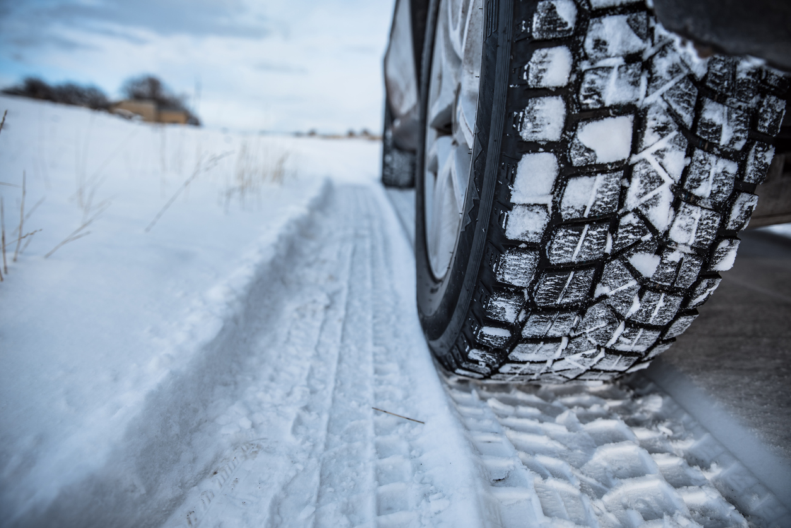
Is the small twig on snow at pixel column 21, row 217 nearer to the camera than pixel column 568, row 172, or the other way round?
pixel column 568, row 172
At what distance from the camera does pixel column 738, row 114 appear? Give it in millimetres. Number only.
630
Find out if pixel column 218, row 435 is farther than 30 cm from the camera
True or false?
true
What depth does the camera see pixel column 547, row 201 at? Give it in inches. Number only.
25.1
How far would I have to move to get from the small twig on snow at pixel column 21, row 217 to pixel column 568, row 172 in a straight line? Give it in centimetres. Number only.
120.8
